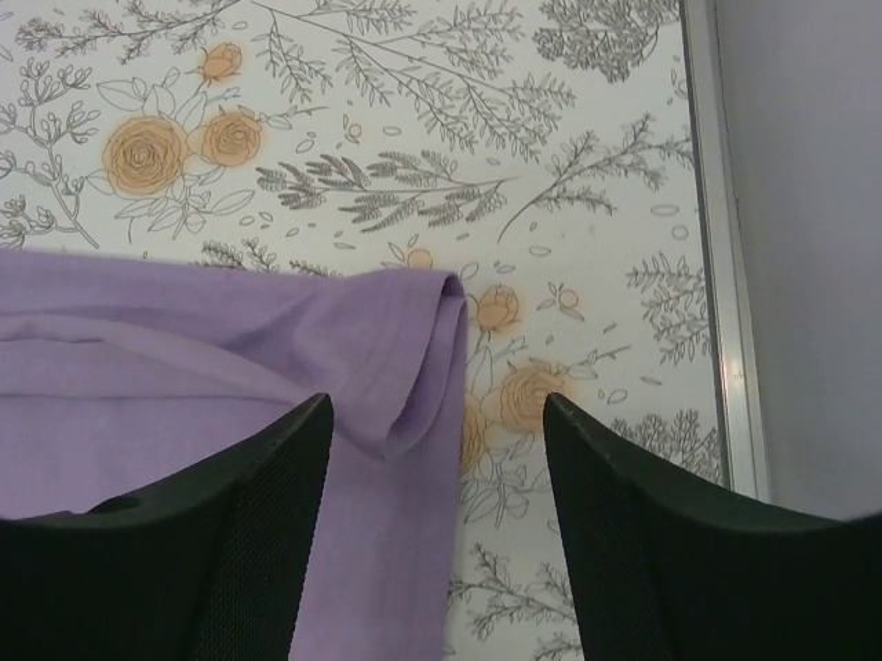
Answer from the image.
Q: Quick one: is the cloth at (142, 365) leftward of the tool tip? Answer yes or no.
A: Yes
Q: How far is the cloth at (142, 365) beyond where the jaws currently end, along the gripper axis? (in cm) Use a full sentence.
A: The fingertips would draw level with the cloth at (142, 365) after a forward move of 5.5 centimeters.
